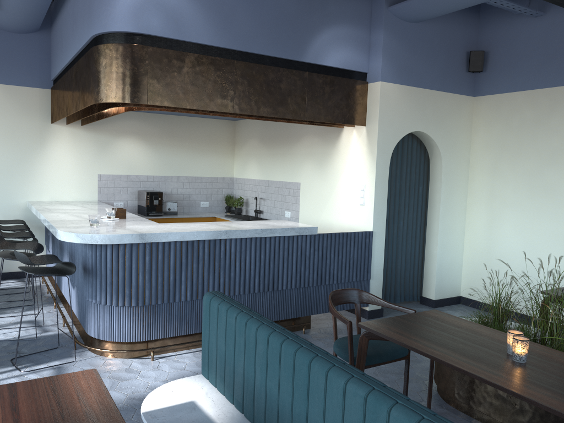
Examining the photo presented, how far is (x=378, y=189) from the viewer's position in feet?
18.1

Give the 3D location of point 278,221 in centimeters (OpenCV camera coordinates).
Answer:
(-4, 11, 544)

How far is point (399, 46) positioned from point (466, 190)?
2086 millimetres

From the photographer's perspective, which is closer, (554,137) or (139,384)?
(139,384)

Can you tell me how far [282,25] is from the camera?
4895 millimetres

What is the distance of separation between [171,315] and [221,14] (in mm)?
2799

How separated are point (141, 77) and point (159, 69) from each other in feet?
0.58

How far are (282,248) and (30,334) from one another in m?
2.58

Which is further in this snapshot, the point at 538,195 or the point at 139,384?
the point at 538,195

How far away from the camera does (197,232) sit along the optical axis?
436 centimetres

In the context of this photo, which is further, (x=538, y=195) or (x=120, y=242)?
(x=538, y=195)

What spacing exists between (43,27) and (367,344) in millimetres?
6361

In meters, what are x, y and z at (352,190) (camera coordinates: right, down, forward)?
(0.84, -0.25, 5.81)

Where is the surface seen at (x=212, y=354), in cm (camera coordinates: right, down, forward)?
(-39, 80, 274)

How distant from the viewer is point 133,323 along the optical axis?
4.21 m

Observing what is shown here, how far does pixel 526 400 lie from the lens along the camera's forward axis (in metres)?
2.07

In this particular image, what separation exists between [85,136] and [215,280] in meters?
3.92

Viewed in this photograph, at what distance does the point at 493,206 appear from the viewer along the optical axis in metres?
6.00

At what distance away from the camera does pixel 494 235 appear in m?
6.00

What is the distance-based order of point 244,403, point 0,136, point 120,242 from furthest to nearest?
point 0,136 → point 120,242 → point 244,403

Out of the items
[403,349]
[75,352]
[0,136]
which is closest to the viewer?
[403,349]

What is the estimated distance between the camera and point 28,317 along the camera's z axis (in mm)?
5224

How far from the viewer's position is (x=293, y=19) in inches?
195
